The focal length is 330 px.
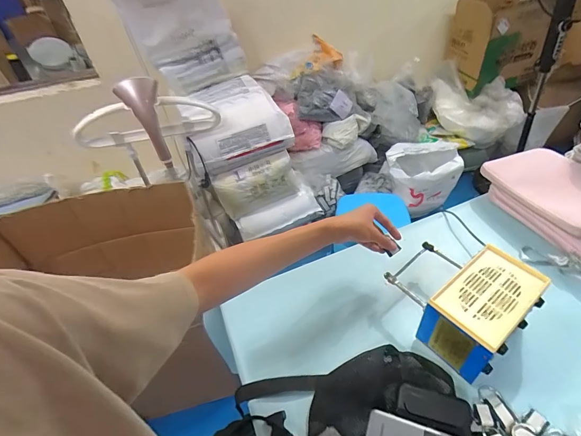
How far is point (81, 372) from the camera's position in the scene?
0.264 meters

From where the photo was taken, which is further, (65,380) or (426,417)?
(426,417)

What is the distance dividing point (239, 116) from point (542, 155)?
97.9cm

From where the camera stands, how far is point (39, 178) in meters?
1.600

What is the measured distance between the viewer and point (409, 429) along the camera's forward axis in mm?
437

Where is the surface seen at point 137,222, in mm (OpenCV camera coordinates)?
(-532, 15, 1207)

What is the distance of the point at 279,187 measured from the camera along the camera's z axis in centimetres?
138.1

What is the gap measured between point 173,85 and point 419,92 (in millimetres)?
1260

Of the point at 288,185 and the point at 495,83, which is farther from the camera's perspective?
the point at 495,83

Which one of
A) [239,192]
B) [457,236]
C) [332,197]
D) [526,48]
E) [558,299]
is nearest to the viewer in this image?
[558,299]

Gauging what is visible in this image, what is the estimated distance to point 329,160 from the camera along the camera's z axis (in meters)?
1.534

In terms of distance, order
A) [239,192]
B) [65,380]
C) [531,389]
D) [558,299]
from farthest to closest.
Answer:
1. [239,192]
2. [558,299]
3. [531,389]
4. [65,380]

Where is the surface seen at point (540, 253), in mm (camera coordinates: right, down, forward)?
(538, 76, 670)

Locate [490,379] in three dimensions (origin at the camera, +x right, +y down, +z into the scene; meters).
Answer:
(0.329, 0.263, 0.517)

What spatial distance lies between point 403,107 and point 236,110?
842 millimetres

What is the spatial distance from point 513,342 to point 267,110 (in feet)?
3.522

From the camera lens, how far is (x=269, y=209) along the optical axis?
58.82 inches

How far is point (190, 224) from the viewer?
122.8cm

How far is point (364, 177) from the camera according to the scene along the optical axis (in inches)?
65.41

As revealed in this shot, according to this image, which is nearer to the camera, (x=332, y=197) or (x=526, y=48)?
(x=332, y=197)

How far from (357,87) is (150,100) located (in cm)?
107.6

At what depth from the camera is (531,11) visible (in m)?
1.575

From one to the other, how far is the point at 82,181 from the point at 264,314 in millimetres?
1411
